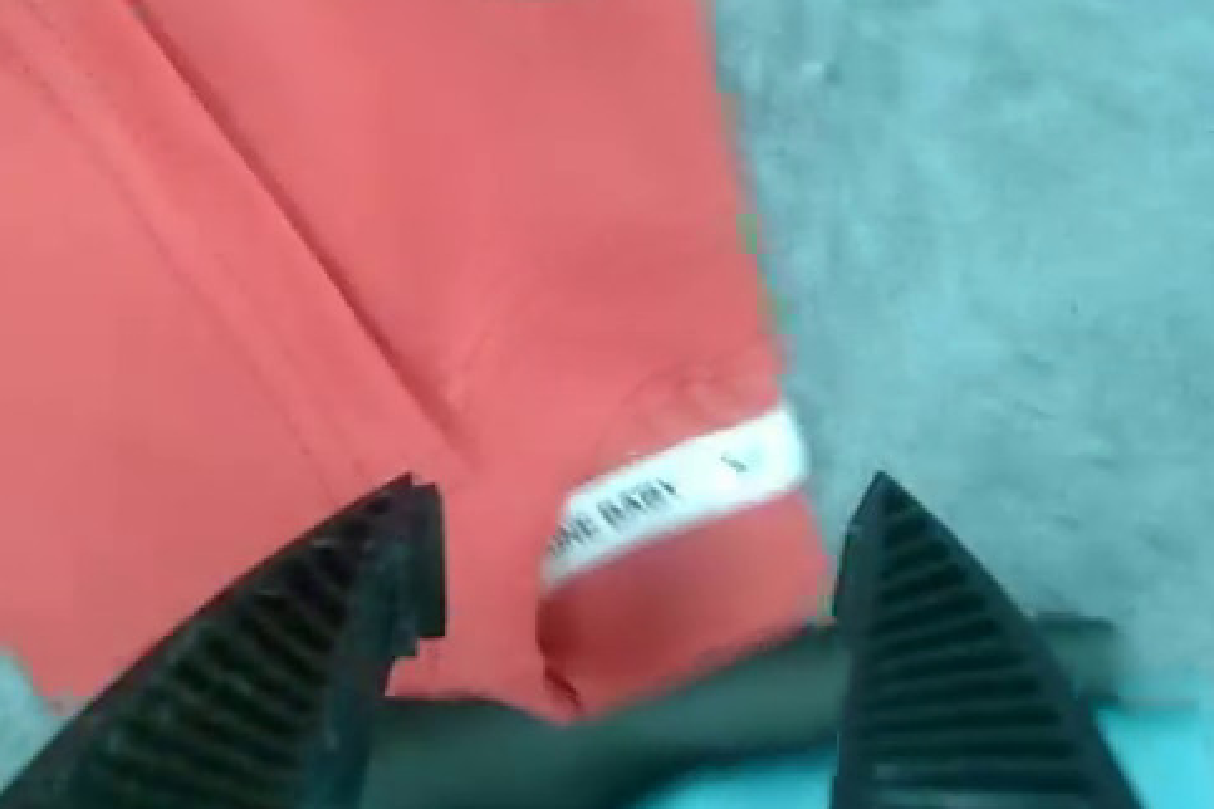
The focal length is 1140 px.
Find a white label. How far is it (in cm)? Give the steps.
Location: (679, 493)
Edge pixels: (552, 540), (804, 440)
Apparent size = √((804 − 552)² + (540 − 440)²) = 271 px
Physical size ≈ 4.3 cm
Distance = focal length × physical size / apparent size = 1140 × 4.3 / 271 = 18.1 cm
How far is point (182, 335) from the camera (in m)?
0.174
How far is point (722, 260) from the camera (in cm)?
16.6
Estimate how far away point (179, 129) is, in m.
0.160
